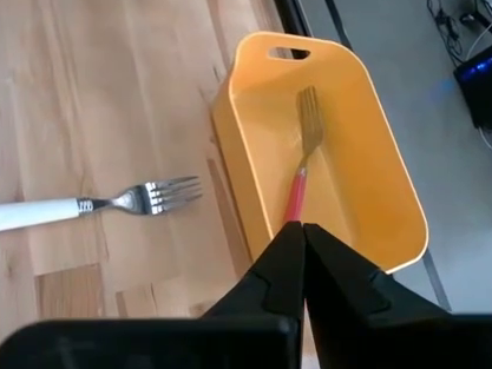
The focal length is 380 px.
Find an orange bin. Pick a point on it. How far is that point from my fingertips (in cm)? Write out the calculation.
Where the fingertips would meet: pixel (307, 236), depth ≈ 10.9 cm
Orange bin: pixel (361, 198), depth ≈ 37.1 cm
Ahead = object depth - fingertip depth = 37.1 - 10.9 = 26.2 cm
Right of the fingertips ≈ 7.8 cm
Down from the fingertips ≈ 0.8 cm
Total distance = sqrt(ahead^2 + right^2 + down^2) = sqrt(26.2^2 + 7.8^2 + 0.8^2) = 27.3 cm
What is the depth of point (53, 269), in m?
0.23
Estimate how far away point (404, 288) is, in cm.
6.8
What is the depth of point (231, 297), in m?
0.06
